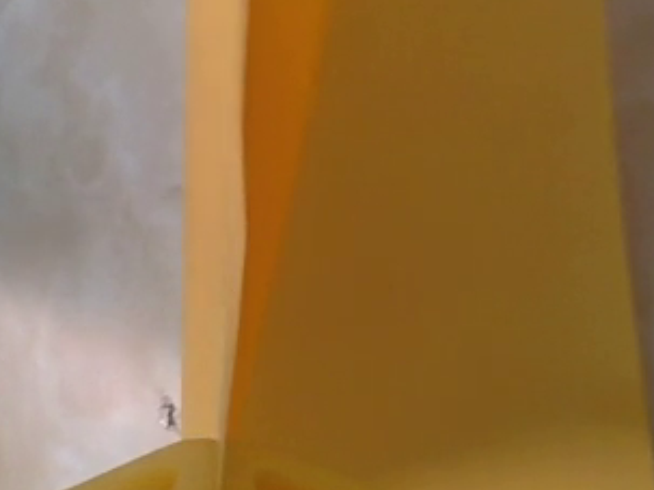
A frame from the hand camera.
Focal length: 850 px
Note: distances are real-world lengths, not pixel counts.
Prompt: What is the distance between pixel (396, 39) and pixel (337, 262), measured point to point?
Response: around 3.4 centimetres

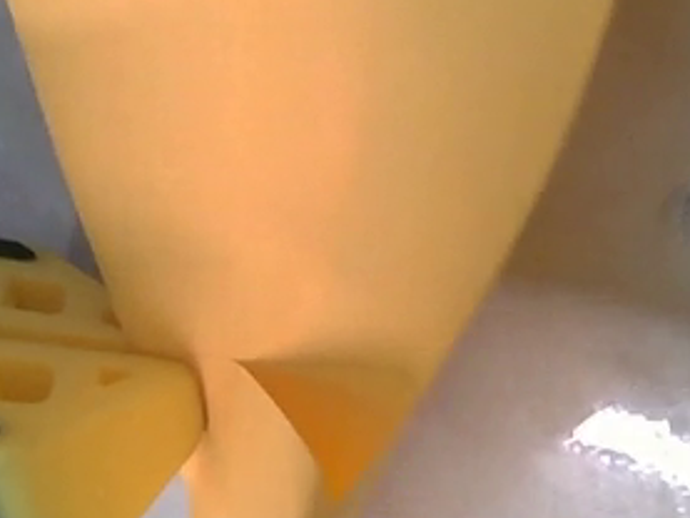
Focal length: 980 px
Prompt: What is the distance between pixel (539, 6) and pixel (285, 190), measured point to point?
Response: around 4.4 centimetres

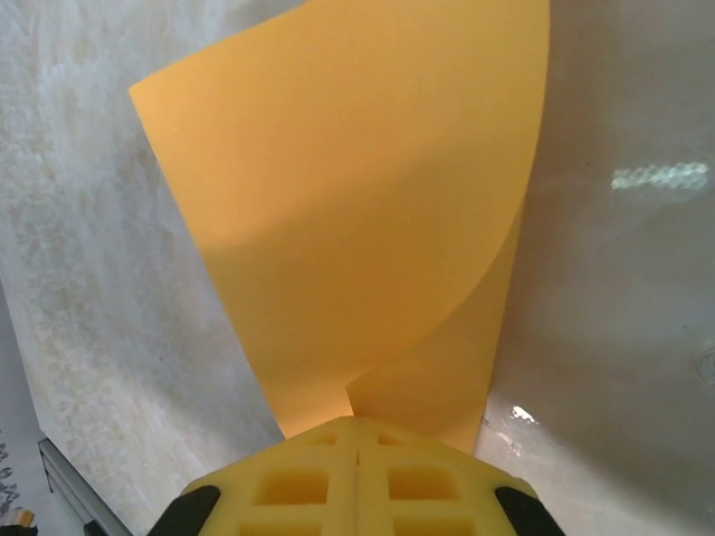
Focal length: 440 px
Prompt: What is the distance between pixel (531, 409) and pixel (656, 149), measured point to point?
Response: around 5.6 centimetres

